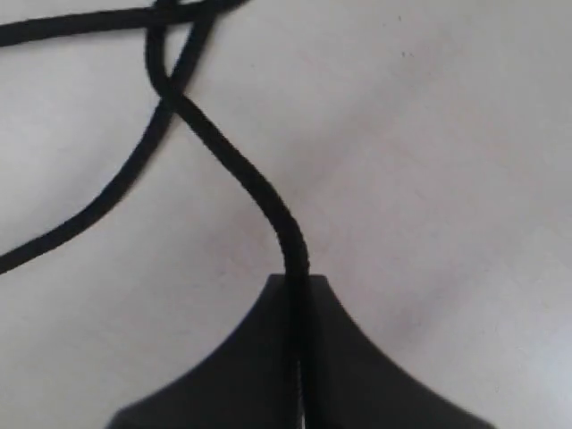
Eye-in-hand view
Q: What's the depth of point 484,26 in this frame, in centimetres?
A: 17.9 cm
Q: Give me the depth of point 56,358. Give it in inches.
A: 6.8 in
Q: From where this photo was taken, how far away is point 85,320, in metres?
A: 0.172 m
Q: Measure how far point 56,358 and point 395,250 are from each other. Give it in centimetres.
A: 14.4 cm
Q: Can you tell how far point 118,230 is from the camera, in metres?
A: 0.167 m
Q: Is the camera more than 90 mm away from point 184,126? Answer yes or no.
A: Yes
